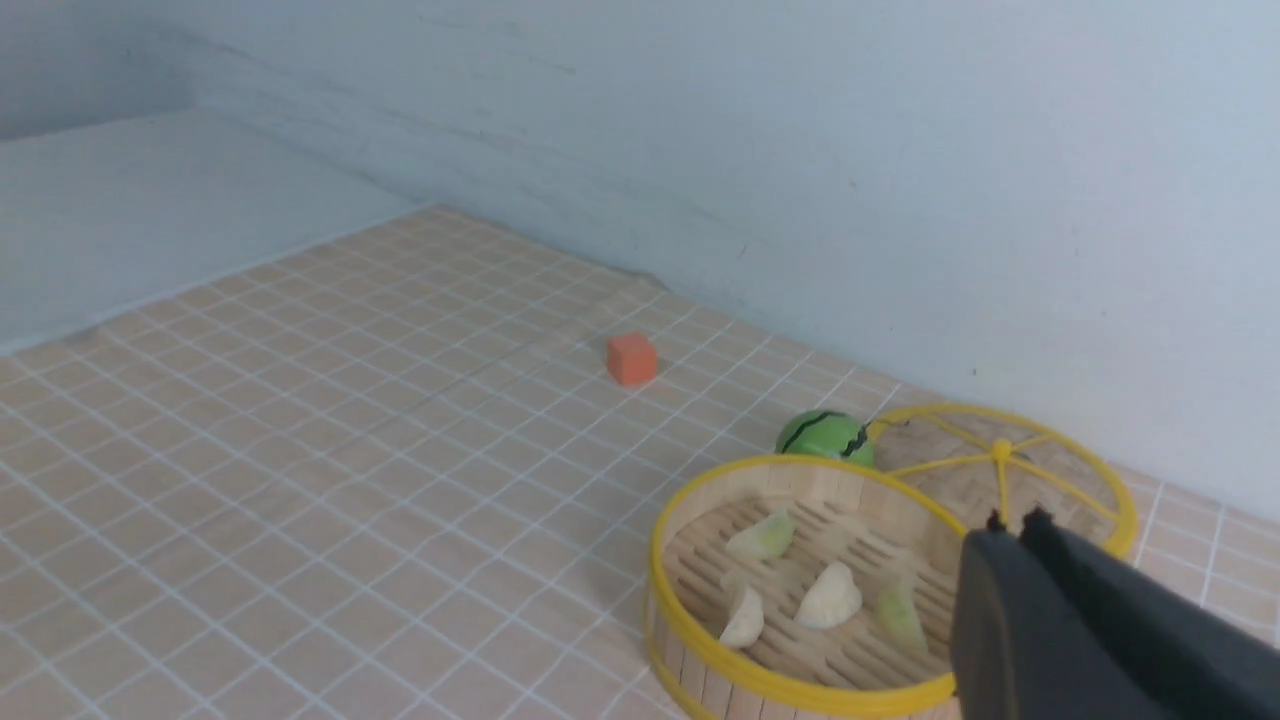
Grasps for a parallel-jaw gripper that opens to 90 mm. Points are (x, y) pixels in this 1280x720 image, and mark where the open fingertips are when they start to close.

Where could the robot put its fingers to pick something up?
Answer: [[802, 582], [864, 616]]

